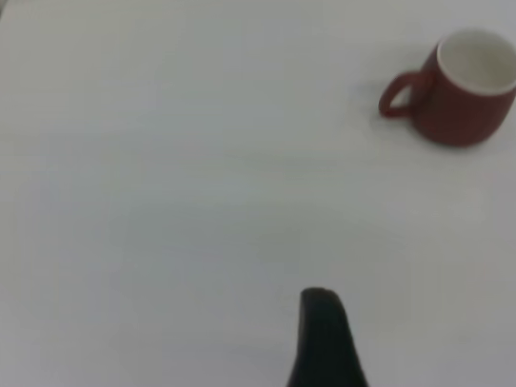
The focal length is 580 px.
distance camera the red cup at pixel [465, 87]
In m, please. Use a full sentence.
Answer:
From where the picture was taken, the red cup at pixel [465, 87] is about 0.505 m away.
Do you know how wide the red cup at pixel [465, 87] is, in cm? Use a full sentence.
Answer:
To grasp the red cup at pixel [465, 87], the gripper must open about 8.5 cm.
